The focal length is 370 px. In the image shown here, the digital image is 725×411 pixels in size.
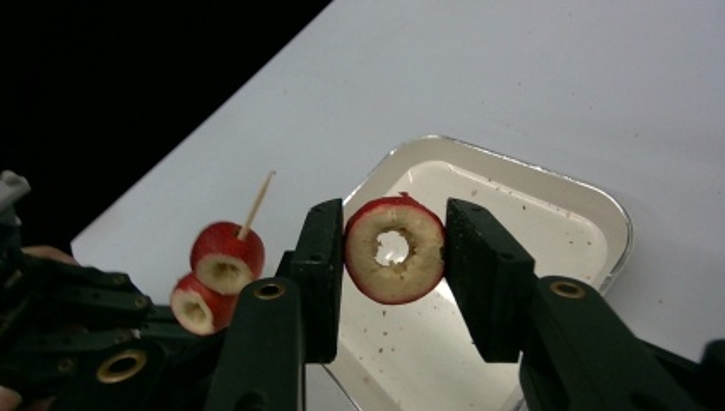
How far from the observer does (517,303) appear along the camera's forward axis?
0.068 meters

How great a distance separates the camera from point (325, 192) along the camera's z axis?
0.294 m

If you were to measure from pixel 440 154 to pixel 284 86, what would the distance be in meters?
0.271

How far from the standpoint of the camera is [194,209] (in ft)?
1.225

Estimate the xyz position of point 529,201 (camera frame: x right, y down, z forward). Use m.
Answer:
(0.093, -0.002, 0.205)

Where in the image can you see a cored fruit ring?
(394, 250)

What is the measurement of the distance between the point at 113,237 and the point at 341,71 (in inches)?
12.52

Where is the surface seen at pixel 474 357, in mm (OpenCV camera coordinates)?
(52, 70, 171)

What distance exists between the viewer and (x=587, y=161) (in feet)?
0.678

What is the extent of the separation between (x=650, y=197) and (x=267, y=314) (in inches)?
7.79

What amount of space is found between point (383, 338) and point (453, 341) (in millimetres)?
38

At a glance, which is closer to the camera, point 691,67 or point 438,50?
point 691,67

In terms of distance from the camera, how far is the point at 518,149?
23.3 centimetres

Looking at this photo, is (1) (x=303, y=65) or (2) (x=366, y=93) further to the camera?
(1) (x=303, y=65)

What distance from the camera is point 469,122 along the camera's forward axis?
26.8 centimetres

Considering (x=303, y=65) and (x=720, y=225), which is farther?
(x=303, y=65)

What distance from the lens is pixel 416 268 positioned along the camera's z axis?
0.082 m

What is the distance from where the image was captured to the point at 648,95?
0.214 meters
